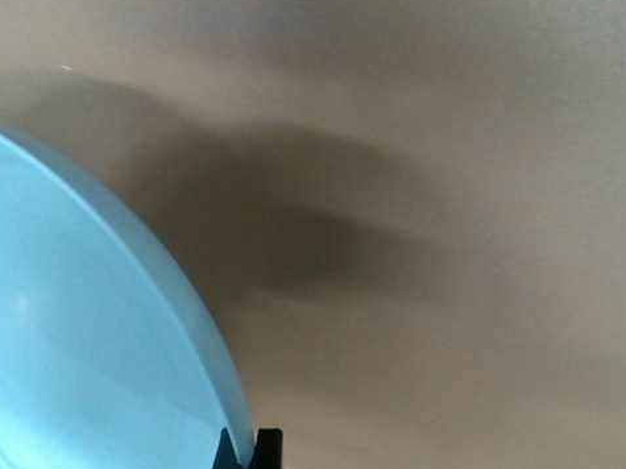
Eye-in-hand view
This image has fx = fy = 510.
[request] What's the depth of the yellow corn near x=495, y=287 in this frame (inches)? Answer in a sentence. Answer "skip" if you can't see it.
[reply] skip
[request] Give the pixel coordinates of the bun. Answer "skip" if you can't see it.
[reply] skip
